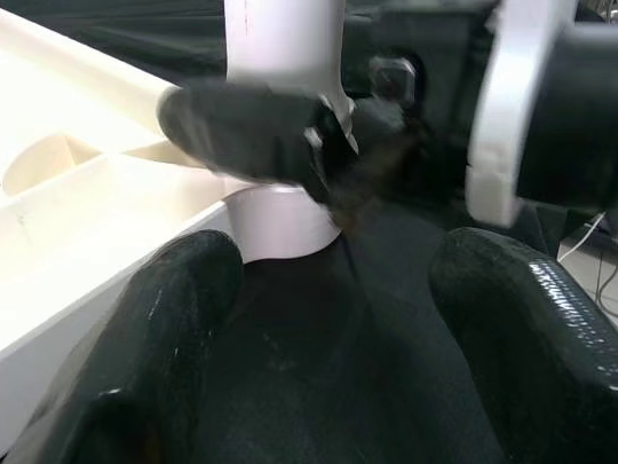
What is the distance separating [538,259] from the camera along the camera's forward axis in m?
0.076

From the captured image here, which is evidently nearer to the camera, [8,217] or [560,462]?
[560,462]

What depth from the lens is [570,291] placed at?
0.224 ft

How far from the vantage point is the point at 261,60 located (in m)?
0.155

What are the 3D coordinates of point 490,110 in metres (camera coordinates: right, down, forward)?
(0.039, -0.026, 0.103)

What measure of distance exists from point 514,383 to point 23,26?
0.282 meters

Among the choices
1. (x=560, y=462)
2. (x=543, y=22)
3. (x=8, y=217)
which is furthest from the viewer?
(x=8, y=217)

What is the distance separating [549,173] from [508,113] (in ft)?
0.054

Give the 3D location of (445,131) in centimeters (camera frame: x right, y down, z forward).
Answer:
(3.3, -2.5, 11.5)

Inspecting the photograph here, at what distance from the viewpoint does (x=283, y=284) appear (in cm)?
18.8

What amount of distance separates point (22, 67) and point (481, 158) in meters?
0.267

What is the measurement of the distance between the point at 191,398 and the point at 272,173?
6.7 cm

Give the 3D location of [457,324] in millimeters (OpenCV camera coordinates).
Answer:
(29, 18, 94)

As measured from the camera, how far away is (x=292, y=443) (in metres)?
0.139

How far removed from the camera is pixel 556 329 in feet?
0.209

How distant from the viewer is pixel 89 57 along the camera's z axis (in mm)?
212

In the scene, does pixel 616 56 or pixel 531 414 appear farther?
pixel 616 56

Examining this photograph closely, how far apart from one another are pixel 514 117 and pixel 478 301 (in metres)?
0.043

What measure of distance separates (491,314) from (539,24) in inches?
2.38

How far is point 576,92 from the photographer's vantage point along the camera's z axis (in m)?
0.098

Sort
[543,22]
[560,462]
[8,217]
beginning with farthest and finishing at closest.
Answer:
1. [8,217]
2. [543,22]
3. [560,462]

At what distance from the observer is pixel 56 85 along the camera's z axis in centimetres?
24.4

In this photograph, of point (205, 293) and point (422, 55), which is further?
point (422, 55)
